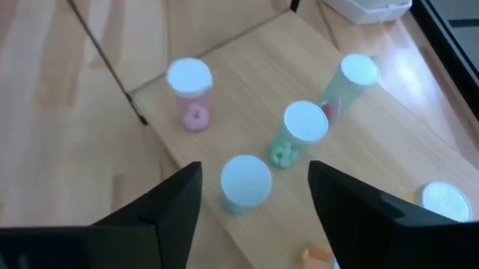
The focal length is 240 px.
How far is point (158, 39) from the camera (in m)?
0.293
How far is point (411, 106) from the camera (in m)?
0.279
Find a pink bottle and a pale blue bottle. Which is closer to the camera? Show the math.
Pink bottle: pixel (188, 93), depth ≈ 14.3 cm
Pale blue bottle: pixel (246, 181), depth ≈ 12.1 cm
Compare the depths: 12.1 < 14.3
Closer to the camera: pale blue bottle
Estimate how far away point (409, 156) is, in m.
0.202
